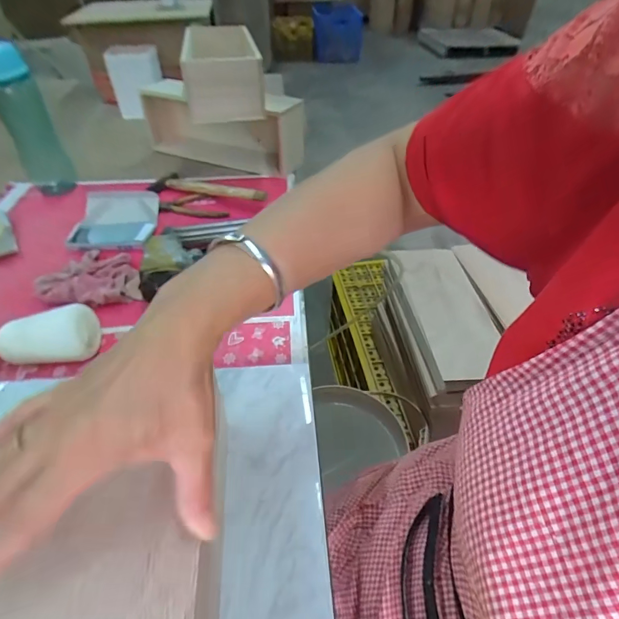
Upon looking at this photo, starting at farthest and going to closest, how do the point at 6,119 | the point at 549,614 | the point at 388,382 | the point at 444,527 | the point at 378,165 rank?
the point at 388,382, the point at 6,119, the point at 444,527, the point at 378,165, the point at 549,614

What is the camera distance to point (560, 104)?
188 millimetres

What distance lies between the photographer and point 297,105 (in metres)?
0.81

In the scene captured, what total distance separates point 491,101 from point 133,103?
1.12 metres

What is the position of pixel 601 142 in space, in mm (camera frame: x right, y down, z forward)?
(127, -72, 173)

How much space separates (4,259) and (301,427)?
1.805 feet

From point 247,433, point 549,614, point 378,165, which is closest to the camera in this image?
point 549,614

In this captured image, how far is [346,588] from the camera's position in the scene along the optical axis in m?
0.36

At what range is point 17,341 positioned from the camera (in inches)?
17.71

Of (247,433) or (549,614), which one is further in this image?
(247,433)

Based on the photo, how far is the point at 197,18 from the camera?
3.373 ft

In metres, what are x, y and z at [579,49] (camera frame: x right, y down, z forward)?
(0.122, -0.118, 0.181)

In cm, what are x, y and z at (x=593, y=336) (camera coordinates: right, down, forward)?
(12.0, 1.2, 16.9)

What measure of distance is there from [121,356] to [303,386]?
0.24 metres

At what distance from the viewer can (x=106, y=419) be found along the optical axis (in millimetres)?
215

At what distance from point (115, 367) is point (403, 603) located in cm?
27.2

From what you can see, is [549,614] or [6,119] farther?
[6,119]

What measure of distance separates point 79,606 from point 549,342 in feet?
0.92

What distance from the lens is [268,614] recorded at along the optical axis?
0.953 ft

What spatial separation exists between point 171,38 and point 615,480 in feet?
3.91

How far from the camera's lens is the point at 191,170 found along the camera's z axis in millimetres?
873

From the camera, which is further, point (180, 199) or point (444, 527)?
point (180, 199)

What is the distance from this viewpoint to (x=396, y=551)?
0.34 m
